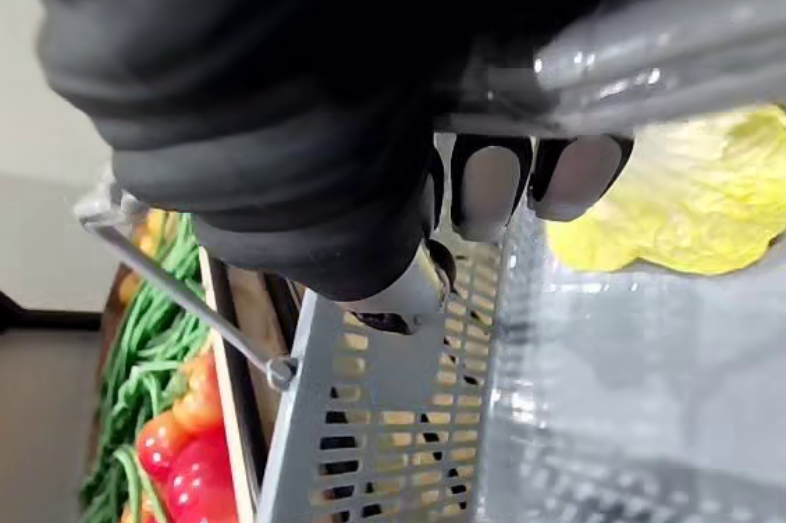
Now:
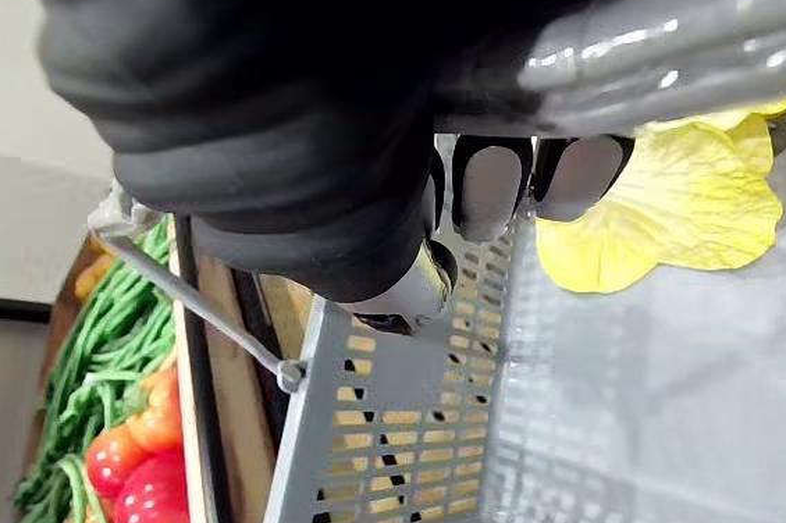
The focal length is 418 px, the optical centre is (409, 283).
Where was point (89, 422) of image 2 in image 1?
[139, 413]
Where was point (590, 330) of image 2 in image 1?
[624, 275]
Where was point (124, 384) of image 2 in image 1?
[168, 376]
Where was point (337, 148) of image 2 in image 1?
on the gripper
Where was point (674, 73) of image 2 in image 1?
on the gripper
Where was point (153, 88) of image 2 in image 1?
on the gripper
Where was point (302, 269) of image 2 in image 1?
on the gripper
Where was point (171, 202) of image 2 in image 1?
on the gripper
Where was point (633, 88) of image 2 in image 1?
on the gripper
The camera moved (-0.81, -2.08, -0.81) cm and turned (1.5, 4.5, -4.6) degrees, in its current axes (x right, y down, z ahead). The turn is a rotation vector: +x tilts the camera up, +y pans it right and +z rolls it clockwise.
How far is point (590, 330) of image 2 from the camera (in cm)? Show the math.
In image 1: (624, 275)
Lens distortion: small
Corrected for the turn = (624, 275) rotated by (-1.5, -4.5, 4.6) degrees = (584, 301)
Parallax in y = 301 - 330 = -29 px
Pixels from centre = 301 - 283 = 18 px
Depth = (focal length × move down - pixels from centre × move ahead) / parallax = (418 × (-2.08) - 18 × (-0.81)) / (-29) = (-869.44 - (-14.58)) / (-29) = -854.86 / (-29) = 29.5 cm
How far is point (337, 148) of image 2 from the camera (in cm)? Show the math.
In image 1: it moves with the camera, so can't triangulate
Estimated depth ≈ 5.7 cm
